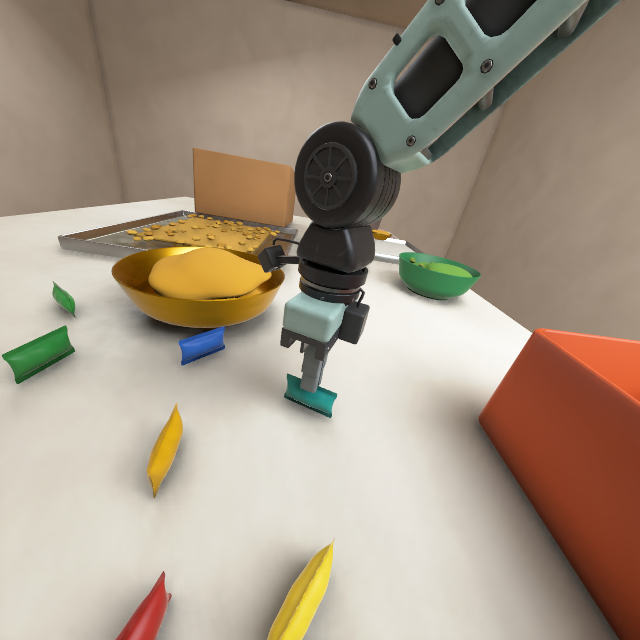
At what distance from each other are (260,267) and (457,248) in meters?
3.278

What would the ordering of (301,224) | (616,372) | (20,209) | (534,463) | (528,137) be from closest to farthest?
(534,463), (616,372), (301,224), (20,209), (528,137)

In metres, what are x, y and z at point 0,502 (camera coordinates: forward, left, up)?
(0.211, 0.264, -0.151)

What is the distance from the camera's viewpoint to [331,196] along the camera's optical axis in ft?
0.642

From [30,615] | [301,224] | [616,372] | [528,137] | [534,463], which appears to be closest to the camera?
[30,615]

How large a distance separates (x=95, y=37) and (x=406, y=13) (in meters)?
2.881

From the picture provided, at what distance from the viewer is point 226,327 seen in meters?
0.492

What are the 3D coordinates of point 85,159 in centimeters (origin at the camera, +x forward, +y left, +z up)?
(250.6, 230.1, 157.5)

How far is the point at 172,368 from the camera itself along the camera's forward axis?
37.5cm

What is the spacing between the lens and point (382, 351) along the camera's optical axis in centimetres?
50.7

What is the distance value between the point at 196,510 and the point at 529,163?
3.213 metres

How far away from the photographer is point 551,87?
213.6cm

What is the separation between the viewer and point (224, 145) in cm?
282.9

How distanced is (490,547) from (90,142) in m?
3.886

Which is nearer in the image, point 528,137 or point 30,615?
point 30,615

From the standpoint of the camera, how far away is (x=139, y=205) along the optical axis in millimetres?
1407

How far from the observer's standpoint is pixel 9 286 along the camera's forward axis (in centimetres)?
49.4

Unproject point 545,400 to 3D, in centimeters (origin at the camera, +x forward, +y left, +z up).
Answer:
(27.8, -24.6, -8.8)

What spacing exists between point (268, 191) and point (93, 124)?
271.4 centimetres

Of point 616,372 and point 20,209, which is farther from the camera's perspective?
point 20,209

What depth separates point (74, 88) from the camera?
2.302 m

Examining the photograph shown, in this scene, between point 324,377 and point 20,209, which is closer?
point 324,377

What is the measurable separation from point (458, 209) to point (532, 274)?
1471 millimetres
